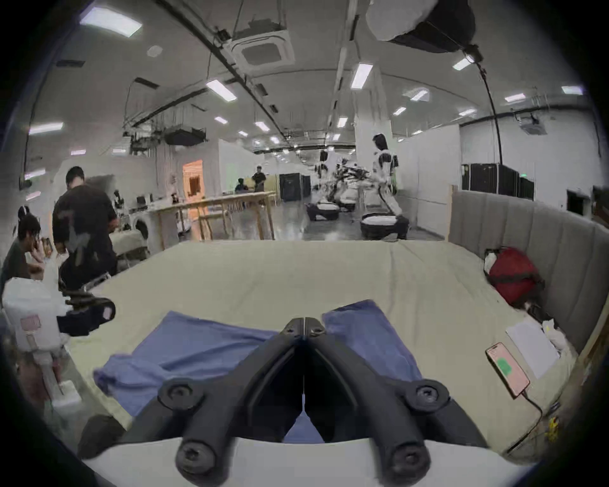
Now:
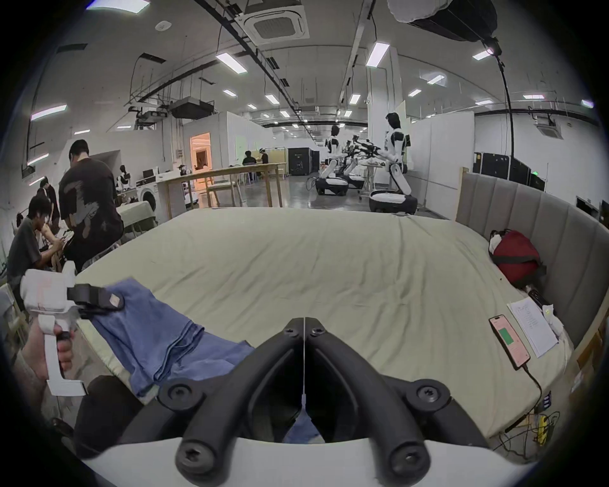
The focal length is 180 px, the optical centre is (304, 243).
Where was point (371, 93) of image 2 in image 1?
[357, 115]
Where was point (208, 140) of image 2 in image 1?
[200, 167]
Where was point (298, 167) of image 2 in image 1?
[290, 192]
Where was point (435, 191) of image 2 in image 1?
[425, 208]
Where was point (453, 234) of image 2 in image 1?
[446, 257]
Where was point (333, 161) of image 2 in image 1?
[323, 186]
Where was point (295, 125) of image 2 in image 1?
[285, 150]
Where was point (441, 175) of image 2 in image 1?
[430, 192]
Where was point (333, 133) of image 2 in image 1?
[322, 158]
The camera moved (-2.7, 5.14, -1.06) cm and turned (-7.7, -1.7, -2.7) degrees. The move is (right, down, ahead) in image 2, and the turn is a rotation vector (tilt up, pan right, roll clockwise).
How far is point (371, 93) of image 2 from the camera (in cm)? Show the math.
Match in image 1: (357, 115)
Lens distortion: too large to triangulate
Depth by eye ≈ 412.8 cm
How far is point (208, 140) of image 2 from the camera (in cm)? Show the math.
Match in image 1: (200, 167)
Lens distortion: too large to triangulate
Depth by eye ≈ 608.0 cm
